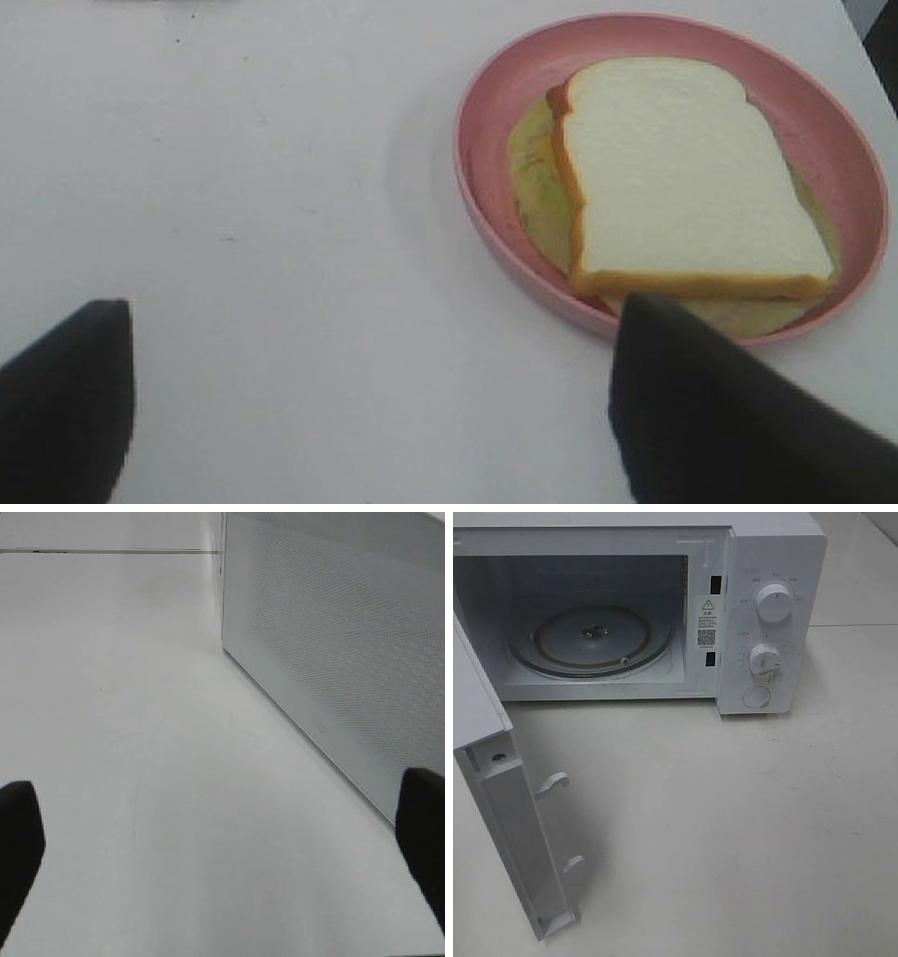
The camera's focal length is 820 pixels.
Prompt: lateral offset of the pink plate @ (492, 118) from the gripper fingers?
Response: Right 0.072 metres

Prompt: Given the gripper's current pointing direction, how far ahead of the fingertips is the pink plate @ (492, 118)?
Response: Around 0.322 metres

